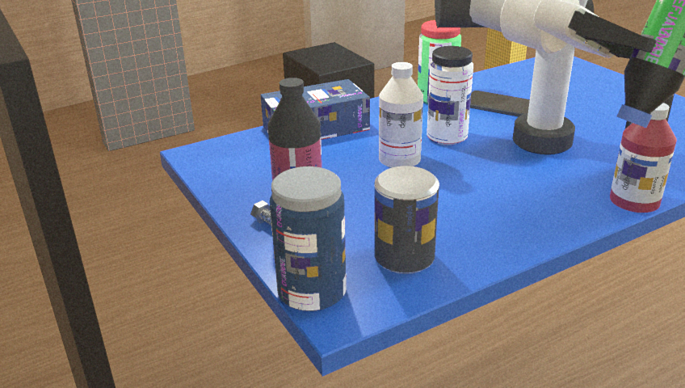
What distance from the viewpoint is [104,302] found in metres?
1.87

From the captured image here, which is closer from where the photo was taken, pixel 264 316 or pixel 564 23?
pixel 564 23

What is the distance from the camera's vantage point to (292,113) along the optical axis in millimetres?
848

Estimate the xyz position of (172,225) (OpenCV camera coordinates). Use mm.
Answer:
(-547, 100, 2201)

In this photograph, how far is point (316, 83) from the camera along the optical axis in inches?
102.45

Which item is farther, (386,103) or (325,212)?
(386,103)

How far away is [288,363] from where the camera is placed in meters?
1.66

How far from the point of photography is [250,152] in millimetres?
1094

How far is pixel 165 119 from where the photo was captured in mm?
2721

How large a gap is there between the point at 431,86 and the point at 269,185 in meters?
0.30

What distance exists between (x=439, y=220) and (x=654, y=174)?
0.932 ft

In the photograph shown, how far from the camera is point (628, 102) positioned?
0.67 m

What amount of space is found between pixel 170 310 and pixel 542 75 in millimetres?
1216

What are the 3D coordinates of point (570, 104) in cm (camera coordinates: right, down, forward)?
(41.1, -16.1, 123.1)

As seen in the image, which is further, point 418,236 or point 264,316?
point 264,316

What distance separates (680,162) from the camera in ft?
3.40

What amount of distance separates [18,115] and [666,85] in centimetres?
55.3
